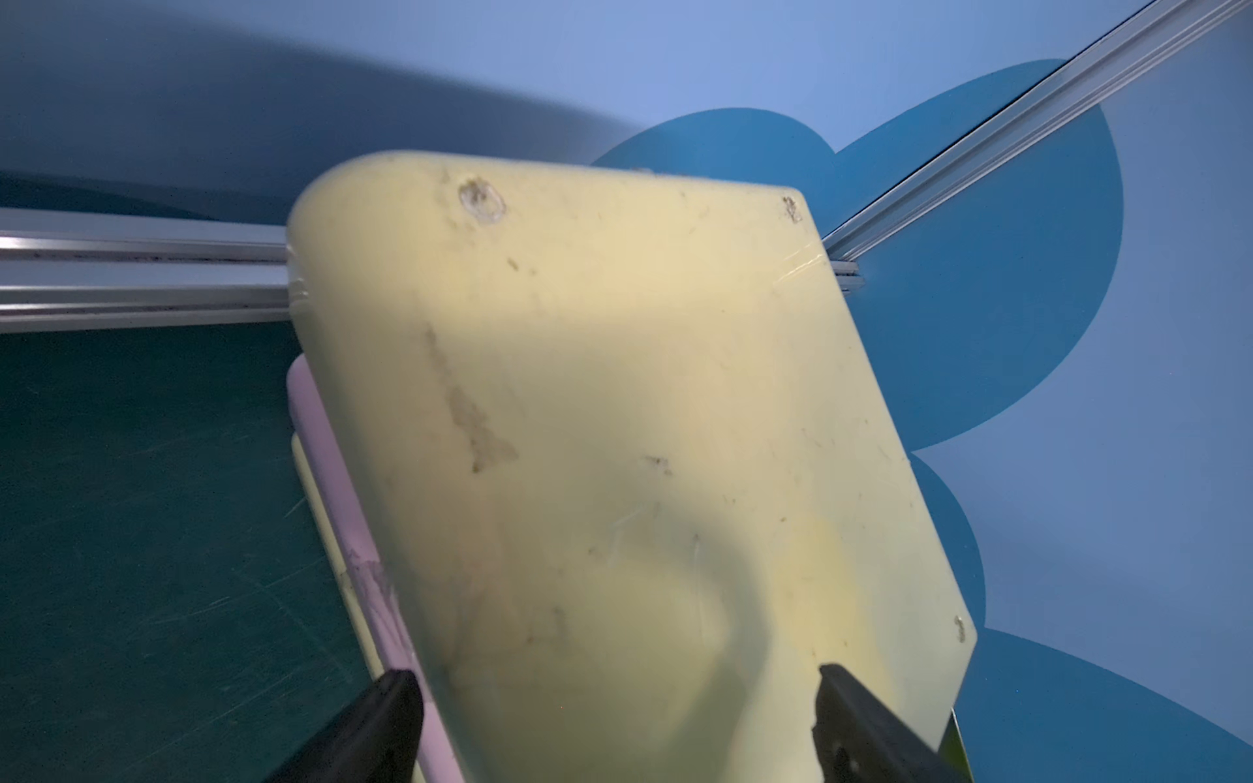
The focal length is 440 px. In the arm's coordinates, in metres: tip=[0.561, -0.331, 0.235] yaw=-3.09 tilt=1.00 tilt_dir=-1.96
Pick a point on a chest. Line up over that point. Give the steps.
Chest: at (575, 372)
Going straight down, the gripper lands at: (621, 652)
Gap right in the picture ≈ -0.020 m
Gap up in the picture ≈ 0.053 m
Picture right, in the arm's axes = (cos(yaw), sin(yaw)) = (cos(-3.09), sin(-3.09)) = (-0.999, -0.052)
Picture up, in the arm's axes = (-sin(yaw), cos(yaw)) = (0.052, -0.999)
Move = gap right * picture right + gap up * picture up = -0.020 * (-0.999, -0.052) + 0.053 * (0.052, -0.999) = (0.023, -0.052) m
Goal = tip + move = (0.561, -0.331) + (0.023, -0.052) = (0.584, -0.383) m
Length of the move = sqrt(0.023^2 + (-0.052)^2) = 0.057 m
Lined up already (within 0.02 m)? 0.057 >= 0.02, so no
